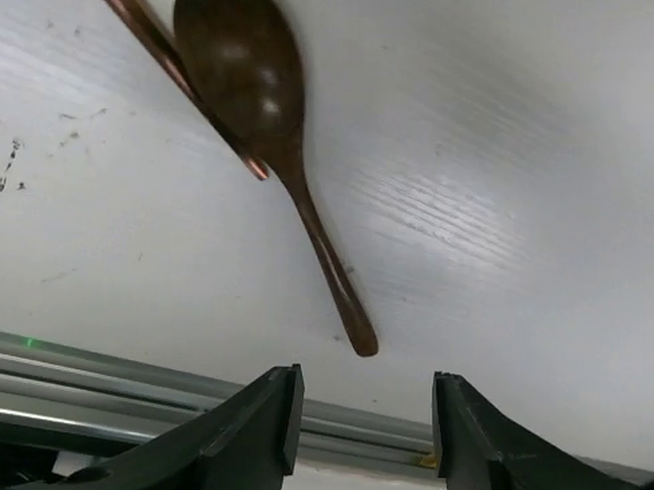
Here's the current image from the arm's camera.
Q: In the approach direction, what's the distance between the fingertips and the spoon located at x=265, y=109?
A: 66 mm
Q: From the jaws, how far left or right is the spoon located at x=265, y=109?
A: left: 30 mm
